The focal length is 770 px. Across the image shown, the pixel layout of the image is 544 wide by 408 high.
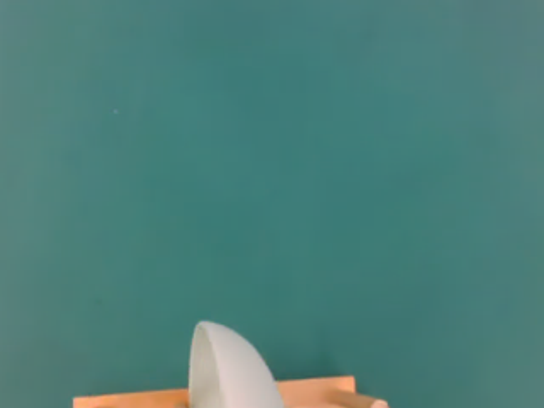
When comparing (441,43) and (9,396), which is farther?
(441,43)

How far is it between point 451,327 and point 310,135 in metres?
0.148

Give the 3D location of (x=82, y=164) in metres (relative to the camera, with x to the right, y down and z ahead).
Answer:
(-0.111, -0.023, 0.454)

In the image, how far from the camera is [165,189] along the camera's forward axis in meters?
0.459

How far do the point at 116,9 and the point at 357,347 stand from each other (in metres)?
0.251

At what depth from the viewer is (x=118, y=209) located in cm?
45.2

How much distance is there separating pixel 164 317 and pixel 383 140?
6.88 inches

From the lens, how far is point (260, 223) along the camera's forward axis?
46.4 cm

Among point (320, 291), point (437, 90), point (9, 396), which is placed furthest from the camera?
point (437, 90)

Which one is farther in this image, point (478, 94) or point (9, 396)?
point (478, 94)

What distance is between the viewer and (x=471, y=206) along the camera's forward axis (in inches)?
19.14

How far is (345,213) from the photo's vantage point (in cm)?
47.3

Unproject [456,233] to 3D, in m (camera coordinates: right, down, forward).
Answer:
(0.116, 0.019, 0.481)

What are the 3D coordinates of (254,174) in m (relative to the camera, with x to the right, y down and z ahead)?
(-0.011, -0.018, 0.469)

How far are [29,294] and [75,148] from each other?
89 millimetres

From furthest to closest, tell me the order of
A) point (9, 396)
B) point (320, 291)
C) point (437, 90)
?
point (437, 90) > point (320, 291) > point (9, 396)

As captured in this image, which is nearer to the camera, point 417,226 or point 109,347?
point 109,347

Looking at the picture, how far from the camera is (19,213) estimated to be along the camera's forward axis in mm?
443

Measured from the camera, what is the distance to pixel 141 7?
18.79 inches

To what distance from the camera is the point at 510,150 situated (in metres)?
0.497

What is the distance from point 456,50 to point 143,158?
214 mm

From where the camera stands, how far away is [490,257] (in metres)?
0.482

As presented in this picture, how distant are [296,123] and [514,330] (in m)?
0.188
